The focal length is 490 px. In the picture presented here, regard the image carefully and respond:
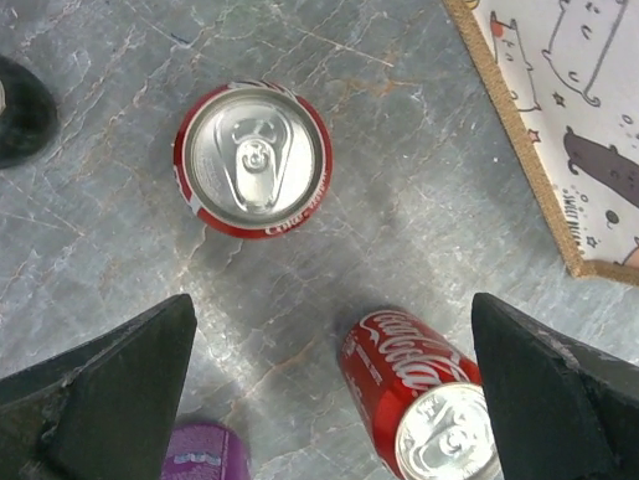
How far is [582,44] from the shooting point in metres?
0.22

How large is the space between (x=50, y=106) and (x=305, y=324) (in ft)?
0.64

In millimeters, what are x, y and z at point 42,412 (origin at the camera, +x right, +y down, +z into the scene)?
(-42, 26, 75)

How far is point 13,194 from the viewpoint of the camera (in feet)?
0.92

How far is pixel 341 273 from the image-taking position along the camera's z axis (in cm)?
31.2

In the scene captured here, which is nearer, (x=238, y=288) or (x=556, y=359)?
(x=556, y=359)

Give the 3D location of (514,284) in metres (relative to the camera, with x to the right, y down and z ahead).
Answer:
(0.135, 0.031, 0.329)

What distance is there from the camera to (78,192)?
0.29 m

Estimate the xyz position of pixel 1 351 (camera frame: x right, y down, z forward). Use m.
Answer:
(-0.187, 0.066, 0.291)

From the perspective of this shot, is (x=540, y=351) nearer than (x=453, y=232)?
Yes

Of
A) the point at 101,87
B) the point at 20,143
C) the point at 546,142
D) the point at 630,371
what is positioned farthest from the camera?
the point at 546,142

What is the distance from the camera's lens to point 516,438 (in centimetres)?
10.8

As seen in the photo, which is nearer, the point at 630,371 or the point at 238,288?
the point at 630,371

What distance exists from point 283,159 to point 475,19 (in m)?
0.19

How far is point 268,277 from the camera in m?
0.31

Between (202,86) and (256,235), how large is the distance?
0.14 metres

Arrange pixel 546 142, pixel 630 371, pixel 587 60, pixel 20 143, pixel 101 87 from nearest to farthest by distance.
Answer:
pixel 630 371 < pixel 587 60 < pixel 20 143 < pixel 101 87 < pixel 546 142

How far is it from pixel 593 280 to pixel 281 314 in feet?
0.73

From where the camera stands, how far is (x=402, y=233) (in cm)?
31.4

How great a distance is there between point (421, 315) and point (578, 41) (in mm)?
184

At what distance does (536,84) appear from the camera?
27.7 cm

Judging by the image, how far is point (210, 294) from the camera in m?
0.30

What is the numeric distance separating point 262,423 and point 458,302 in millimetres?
153
